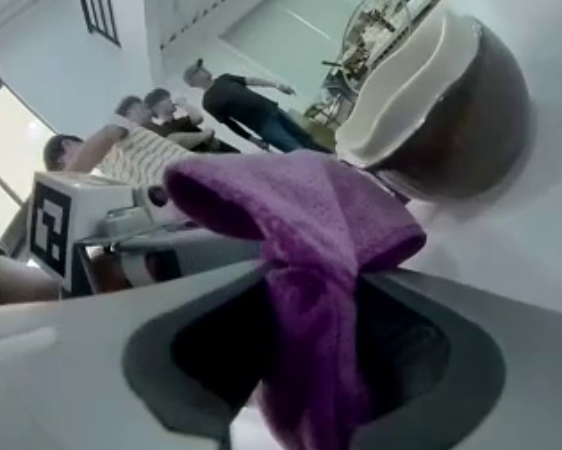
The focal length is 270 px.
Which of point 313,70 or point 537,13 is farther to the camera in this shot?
point 313,70

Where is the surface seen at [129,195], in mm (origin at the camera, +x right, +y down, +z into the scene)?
(-118, -17, 203)

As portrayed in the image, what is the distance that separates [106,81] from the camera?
2.766 meters

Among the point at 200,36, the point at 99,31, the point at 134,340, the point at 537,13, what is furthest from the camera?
the point at 200,36

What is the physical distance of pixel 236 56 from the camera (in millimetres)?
3468

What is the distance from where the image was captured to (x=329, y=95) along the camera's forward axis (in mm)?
3244

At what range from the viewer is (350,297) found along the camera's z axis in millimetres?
105

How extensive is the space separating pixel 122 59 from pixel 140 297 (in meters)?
3.928

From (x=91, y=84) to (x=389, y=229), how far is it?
3.878 metres

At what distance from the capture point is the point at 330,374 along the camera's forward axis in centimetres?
11.0

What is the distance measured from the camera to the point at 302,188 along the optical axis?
11.2cm

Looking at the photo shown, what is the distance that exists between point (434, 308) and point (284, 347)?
0.061 metres

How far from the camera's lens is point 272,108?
7.433 ft

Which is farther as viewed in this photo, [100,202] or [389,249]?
[100,202]

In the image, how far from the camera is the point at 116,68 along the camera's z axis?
279.2 centimetres

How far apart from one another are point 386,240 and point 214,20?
4.606 m

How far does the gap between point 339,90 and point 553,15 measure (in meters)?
3.525

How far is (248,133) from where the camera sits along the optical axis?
2.497m

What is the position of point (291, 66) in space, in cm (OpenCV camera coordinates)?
(11.5, -243.3, 370.1)

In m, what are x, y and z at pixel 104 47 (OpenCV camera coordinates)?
(-2.390, -2.041, 2.687)

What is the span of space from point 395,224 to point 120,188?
0.190 metres

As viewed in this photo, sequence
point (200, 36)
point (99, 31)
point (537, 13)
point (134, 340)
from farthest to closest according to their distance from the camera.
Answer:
point (200, 36) > point (99, 31) > point (537, 13) > point (134, 340)

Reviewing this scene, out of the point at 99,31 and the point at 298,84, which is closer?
the point at 99,31
